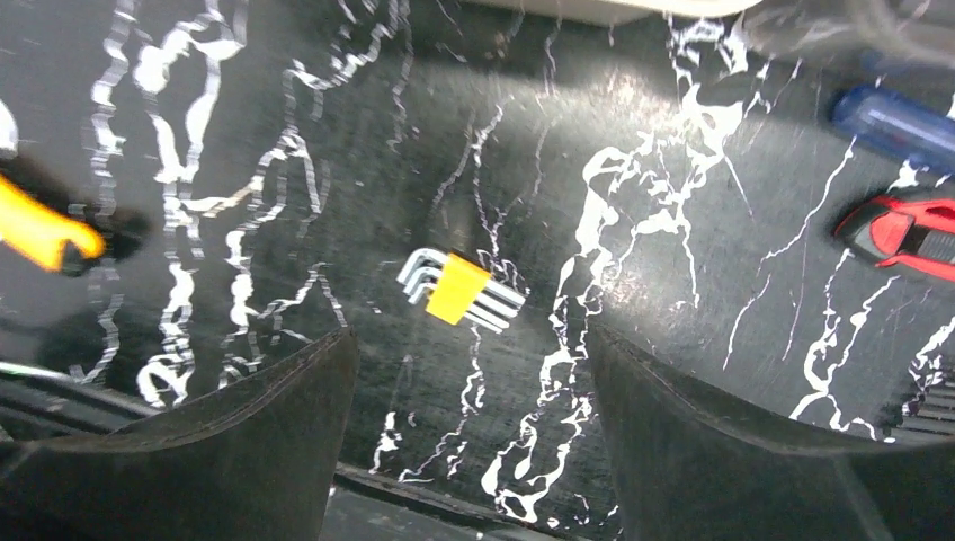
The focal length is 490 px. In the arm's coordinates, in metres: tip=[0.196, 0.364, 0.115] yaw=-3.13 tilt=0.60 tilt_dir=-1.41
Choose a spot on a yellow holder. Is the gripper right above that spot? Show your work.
Yellow holder: at (462, 281)
Where the gripper would land: (480, 256)
Offset right in the image ≈ -0.008 m
Offset up in the image ≈ -0.010 m
Image right, in the arm's axes = (cos(yaw), sin(yaw)) = (cos(-3.13), sin(-3.13)) = (-1.000, -0.012)
Image up, in the arm's axes = (-sin(yaw), cos(yaw)) = (0.012, -1.000)
Move = offset right × image right + offset up × image up = -0.008 × (-1.000, -0.012) + (-0.010) × (0.012, -1.000) = (0.008, 0.010) m
Target = tip + move = (0.196, 0.364) + (0.008, 0.010) = (0.204, 0.374) m
Length of the move = √(0.008² + 0.010²) = 0.013 m
Lined up (within 0.02 m)? 0.013 < 0.02, so yes
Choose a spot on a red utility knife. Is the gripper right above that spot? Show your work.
Red utility knife: at (897, 231)
Where the gripper would land: (480, 256)
Offset right in the image ≈ 0.182 m
Offset up in the image ≈ 0.019 m
Image right, in the arm's axes = (cos(yaw), sin(yaw)) = (cos(-3.13), sin(-3.13)) = (-1.000, -0.012)
Image up, in the arm's axes = (-sin(yaw), cos(yaw)) = (0.012, -1.000)
Move = offset right × image right + offset up × image up = 0.182 × (-1.000, -0.012) + 0.019 × (0.012, -1.000) = (-0.182, -0.021) m
Target = tip + move = (0.196, 0.364) + (-0.182, -0.021) = (0.014, 0.343) m
Length of the move = √((-0.182)² + (-0.021)²) = 0.183 m
Lined up (within 0.02 m)? 0.183 ≥ 0.02, so no
